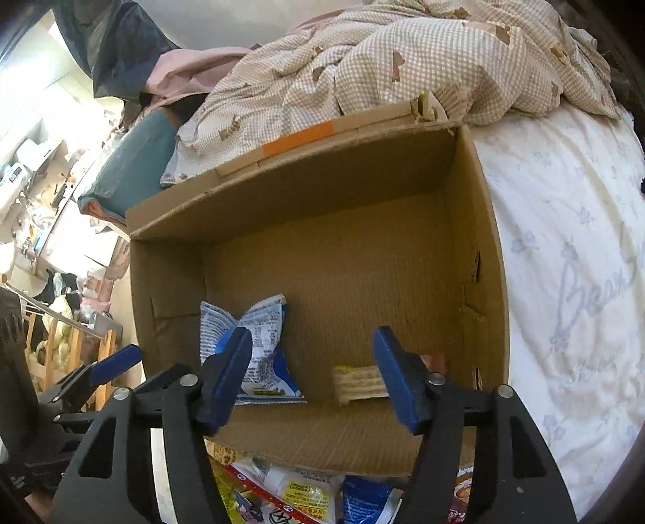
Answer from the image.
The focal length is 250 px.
<question>please estimate depth for the spot at [443, 152]
Use m. No need to be exact. Digits only.</question>
<answer>0.12</answer>
<question>please estimate depth for the spot at [381, 389]
Use m. No need to be exact. Digits only.</question>
<answer>0.19</answer>
<question>please estimate depth for the spot at [487, 202]
Use m. No need to be exact. Digits only.</question>
<answer>0.09</answer>
<question>please estimate depth for the spot at [462, 223]
Use m. No need to be exact. Digits only.</question>
<answer>0.14</answer>
<question>please estimate depth for the spot at [366, 303]
Use m. No need to be exact. Digits only.</question>
<answer>0.21</answer>
<question>please estimate depth for the spot at [304, 194]
Use m. No need to be exact. Digits only.</question>
<answer>0.17</answer>
<question>Distance from the spot at [304, 194] to the spot at [487, 202]? Use m. No need to be exact. Digits only.</question>
<answer>0.12</answer>
<question>How far away does the spot at [172, 240] sit from the point where this was shot? Use m. No need to be exact. Digits only.</question>
<answer>0.23</answer>
